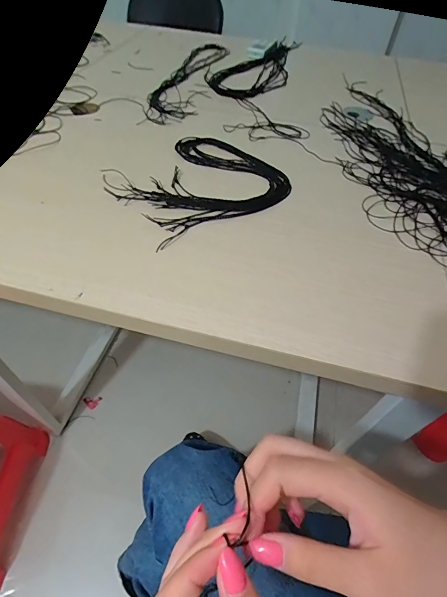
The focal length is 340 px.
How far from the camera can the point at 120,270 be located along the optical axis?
1.252 feet

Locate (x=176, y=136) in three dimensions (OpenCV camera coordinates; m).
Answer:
(-0.080, -0.273, 0.574)

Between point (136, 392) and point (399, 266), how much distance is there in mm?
870

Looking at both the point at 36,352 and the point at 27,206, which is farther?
the point at 36,352

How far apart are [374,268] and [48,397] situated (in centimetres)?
96.8

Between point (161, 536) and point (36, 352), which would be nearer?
point (161, 536)

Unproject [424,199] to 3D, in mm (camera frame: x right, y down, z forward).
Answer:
(278, -137, 472)

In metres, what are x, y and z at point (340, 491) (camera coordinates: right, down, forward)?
(0.061, 0.101, 0.179)

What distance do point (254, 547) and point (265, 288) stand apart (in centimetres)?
24.4

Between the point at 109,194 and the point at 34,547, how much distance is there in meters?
0.91

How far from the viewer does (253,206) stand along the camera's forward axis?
46.3cm

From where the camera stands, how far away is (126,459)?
1.01 meters

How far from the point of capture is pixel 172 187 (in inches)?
19.17

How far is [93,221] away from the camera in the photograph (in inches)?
17.37

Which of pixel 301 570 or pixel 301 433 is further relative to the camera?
pixel 301 433

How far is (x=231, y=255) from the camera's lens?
0.41m

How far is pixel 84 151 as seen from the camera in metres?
0.54

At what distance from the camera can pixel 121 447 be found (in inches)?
40.11

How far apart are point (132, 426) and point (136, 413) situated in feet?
0.13

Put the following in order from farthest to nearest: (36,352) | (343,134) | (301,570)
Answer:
1. (36,352)
2. (343,134)
3. (301,570)

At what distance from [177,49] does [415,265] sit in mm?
844

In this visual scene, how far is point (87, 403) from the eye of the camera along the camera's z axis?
1052 mm

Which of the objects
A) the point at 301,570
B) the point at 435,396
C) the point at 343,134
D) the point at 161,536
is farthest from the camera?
the point at 343,134
